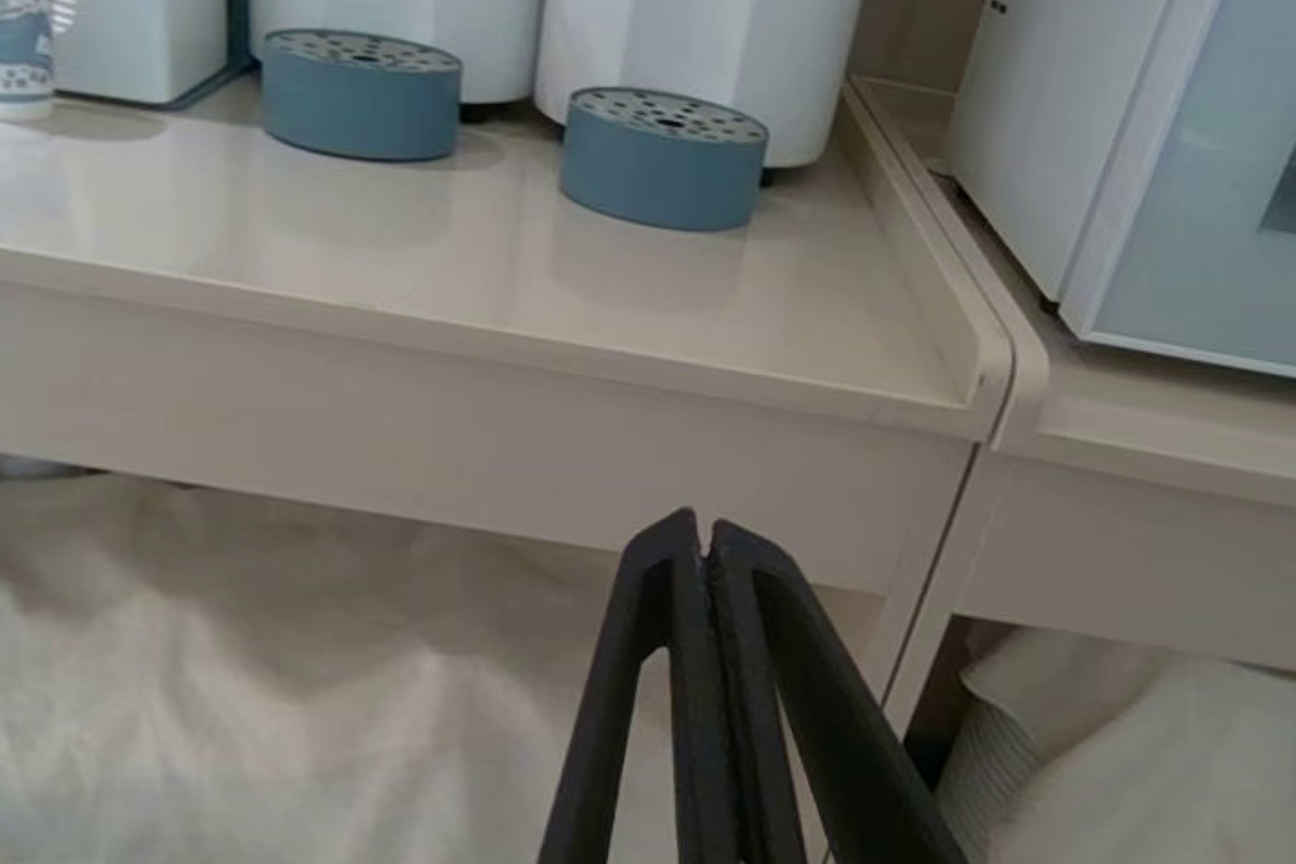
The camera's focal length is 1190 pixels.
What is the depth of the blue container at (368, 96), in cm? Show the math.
Real span: about 11.3 cm
Edge pixels: (263, 87), (458, 105)
Span in the image = sqrt((458 - 263)^2 + (105 - 87)^2) = 196 px
Distance = focal length * real span / span in the image = 1190 * 11.3 / 196 = 68.6 cm
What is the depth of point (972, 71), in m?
0.828
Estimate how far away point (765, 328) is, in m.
0.560
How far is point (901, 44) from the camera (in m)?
1.072
